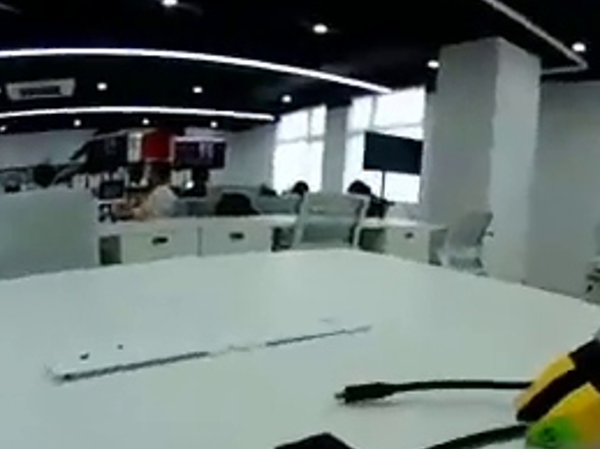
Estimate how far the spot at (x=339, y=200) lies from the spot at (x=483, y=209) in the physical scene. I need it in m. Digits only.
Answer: 1.87
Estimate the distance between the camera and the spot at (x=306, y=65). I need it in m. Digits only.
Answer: 5.79
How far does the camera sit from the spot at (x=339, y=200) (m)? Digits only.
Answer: 2.89
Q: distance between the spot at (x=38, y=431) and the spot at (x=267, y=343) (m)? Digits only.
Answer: 0.22
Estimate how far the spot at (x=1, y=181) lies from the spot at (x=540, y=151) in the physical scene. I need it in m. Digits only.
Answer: 6.39
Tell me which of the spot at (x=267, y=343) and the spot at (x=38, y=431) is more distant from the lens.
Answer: spot at (x=267, y=343)
